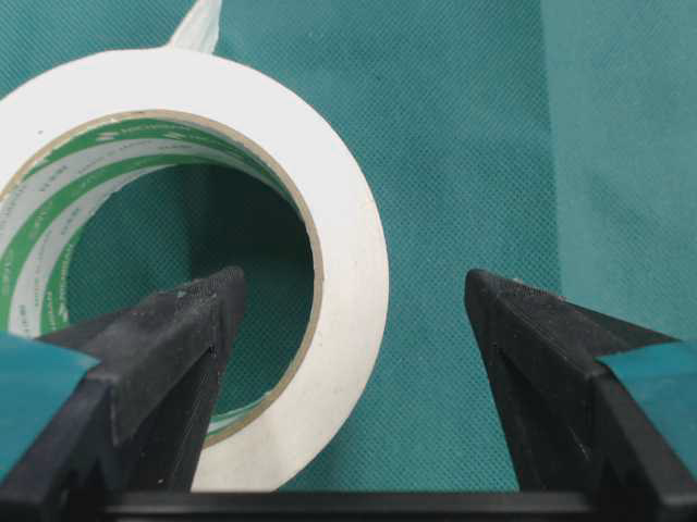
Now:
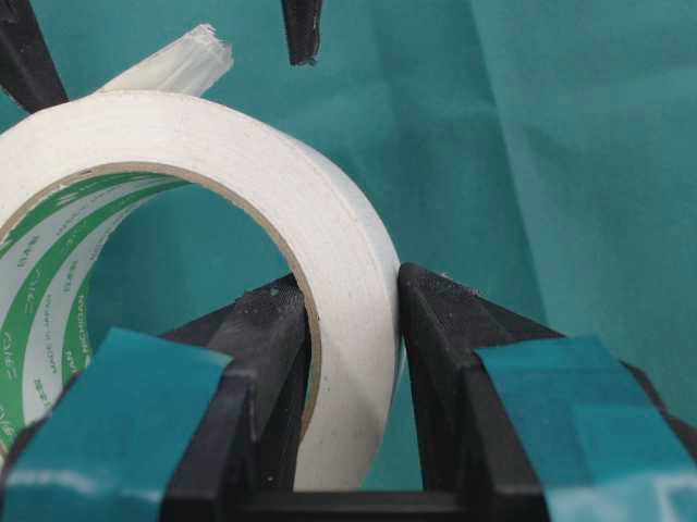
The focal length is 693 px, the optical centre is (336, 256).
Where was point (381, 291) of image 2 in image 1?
moved
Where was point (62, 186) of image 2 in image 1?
moved
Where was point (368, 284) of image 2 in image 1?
moved
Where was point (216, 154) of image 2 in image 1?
moved
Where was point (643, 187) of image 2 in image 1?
out of view
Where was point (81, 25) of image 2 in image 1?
out of view
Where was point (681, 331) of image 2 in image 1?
out of view
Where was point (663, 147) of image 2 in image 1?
out of view
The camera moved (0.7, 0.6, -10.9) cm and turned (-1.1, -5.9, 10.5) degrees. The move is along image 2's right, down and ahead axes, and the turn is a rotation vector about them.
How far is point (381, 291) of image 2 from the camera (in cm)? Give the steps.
In image 1: it moved, so can't triangulate
Depth by eye ≈ 13.3 cm
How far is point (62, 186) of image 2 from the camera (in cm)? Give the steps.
In image 1: it moved, so can't triangulate
Depth by eye ≈ 13.7 cm
